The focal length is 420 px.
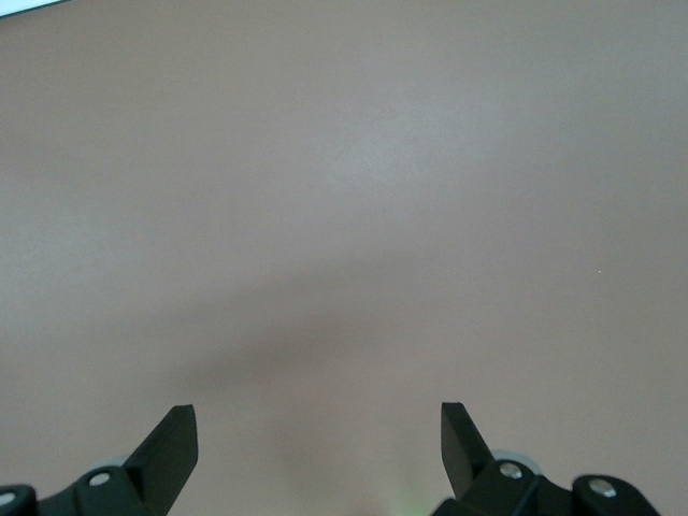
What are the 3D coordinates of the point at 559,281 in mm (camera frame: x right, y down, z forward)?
(335, 34, 651)

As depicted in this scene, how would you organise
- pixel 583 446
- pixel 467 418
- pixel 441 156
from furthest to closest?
1. pixel 583 446
2. pixel 441 156
3. pixel 467 418

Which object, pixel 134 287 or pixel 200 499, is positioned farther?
pixel 200 499

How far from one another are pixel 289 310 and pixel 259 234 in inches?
5.06

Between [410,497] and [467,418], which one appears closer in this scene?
[467,418]

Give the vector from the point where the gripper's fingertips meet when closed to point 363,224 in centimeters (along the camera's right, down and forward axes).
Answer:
(3.7, -11.5, 48.5)

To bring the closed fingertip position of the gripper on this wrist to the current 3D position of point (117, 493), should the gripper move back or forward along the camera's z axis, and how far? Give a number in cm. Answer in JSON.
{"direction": "back", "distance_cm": 6.0}

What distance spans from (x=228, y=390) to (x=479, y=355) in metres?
0.42

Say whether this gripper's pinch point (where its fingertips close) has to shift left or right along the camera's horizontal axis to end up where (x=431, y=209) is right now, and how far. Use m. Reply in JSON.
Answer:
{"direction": "right", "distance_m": 0.142}

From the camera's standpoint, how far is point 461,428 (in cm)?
12.8

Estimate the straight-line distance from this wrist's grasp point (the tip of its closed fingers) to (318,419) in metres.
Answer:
0.57

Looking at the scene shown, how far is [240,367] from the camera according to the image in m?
0.68

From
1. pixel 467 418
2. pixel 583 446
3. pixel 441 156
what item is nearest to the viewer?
pixel 467 418

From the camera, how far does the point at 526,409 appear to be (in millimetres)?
680

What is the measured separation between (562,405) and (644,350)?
15.6 centimetres

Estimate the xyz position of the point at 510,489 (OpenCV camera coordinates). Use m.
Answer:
(0.040, 0.056, 0.100)

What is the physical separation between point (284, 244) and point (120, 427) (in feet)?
1.38

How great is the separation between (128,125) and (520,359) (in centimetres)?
71.5

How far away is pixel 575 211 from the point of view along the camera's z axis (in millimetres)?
635

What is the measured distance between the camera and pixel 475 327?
0.66 meters

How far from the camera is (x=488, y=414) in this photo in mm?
683

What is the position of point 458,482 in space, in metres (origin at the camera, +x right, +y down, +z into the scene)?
(0.036, 0.072, 0.134)

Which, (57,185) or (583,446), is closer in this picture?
(57,185)

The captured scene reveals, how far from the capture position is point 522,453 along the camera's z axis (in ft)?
2.26

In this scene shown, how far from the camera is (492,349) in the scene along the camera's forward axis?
2.191ft

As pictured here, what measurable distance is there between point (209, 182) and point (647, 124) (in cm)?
66.8

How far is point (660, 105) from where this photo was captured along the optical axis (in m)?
0.61
